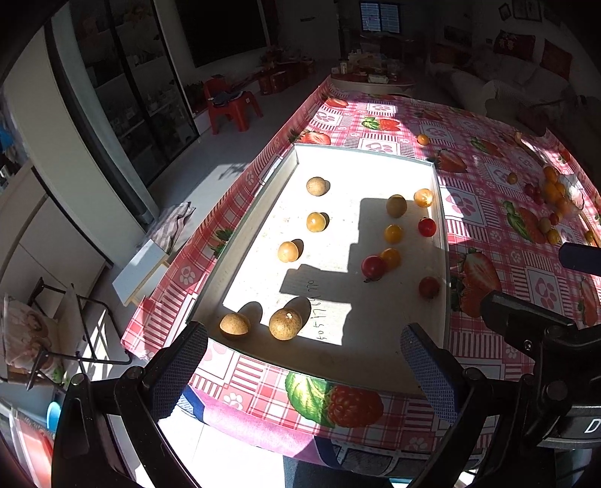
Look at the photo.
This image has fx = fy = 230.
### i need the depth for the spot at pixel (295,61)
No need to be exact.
2.86 m.

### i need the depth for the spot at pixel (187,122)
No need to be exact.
1.71 m.

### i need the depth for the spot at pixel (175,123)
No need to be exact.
1.58 m.

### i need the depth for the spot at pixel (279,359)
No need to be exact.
0.17 m.

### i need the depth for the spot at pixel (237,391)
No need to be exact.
0.16 m.

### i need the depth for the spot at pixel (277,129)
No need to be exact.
1.78 m.

